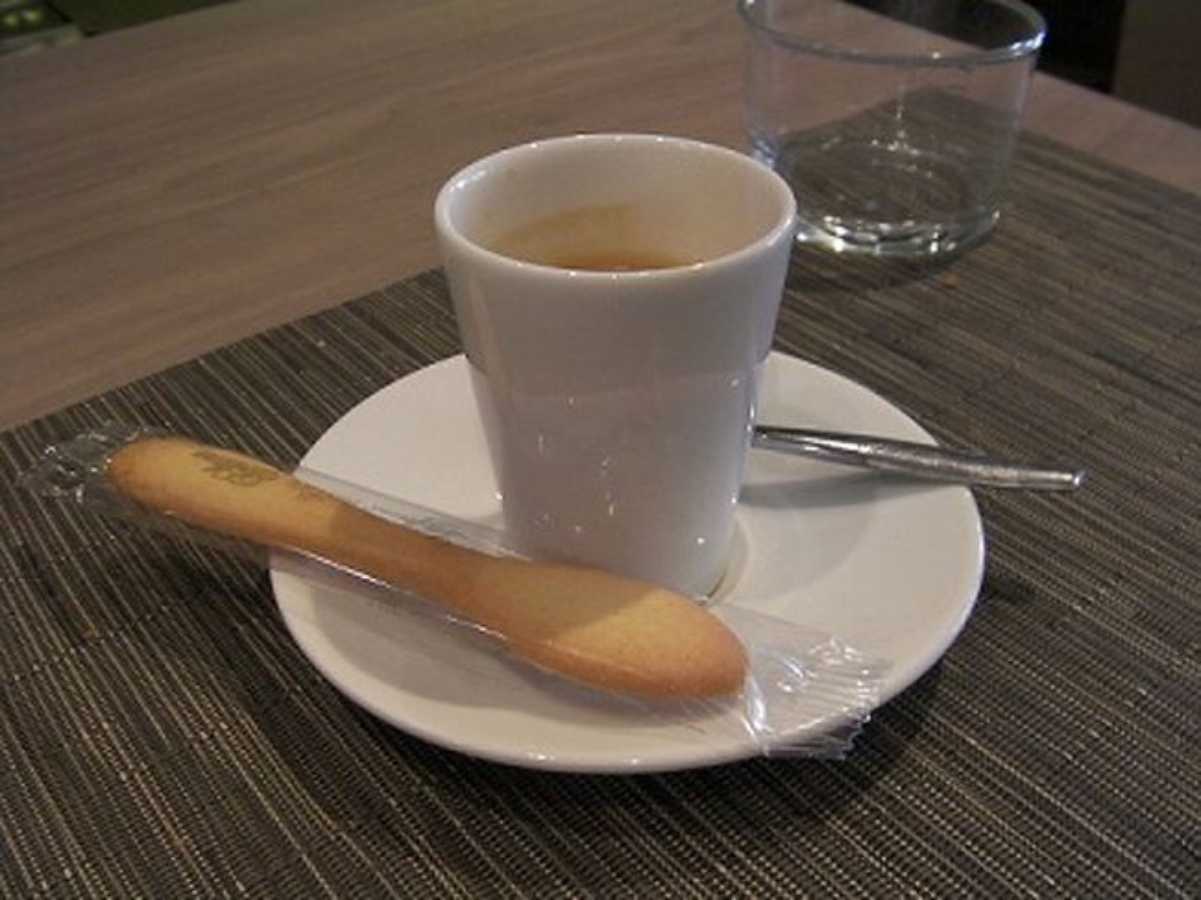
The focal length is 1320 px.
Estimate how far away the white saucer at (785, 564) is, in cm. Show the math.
Edge pixels: (268, 573), (983, 564)
Physical size ≈ 13.7 cm
Apparent size = √((983 − 268)² + (573 − 564)²) = 715 px
Depth = focal length × physical size / apparent size = 1320 × 13.7 / 715 = 25.3 cm
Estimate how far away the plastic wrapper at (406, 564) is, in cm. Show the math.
Edge pixels: (42, 453), (864, 717)
Physical size ≈ 15.1 cm
Apparent size = √((864 − 42)² + (717 − 453)²) = 863 px
Depth = focal length × physical size / apparent size = 1320 × 15.1 / 863 = 23.1 cm
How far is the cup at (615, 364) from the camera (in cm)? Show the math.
Edge pixels: (627, 135), (627, 576)
Physical size ≈ 7.8 cm
Apparent size = 576 − 135 = 441 px
Depth = focal length × physical size / apparent size = 1320 × 7.8 / 441 = 23.3 cm
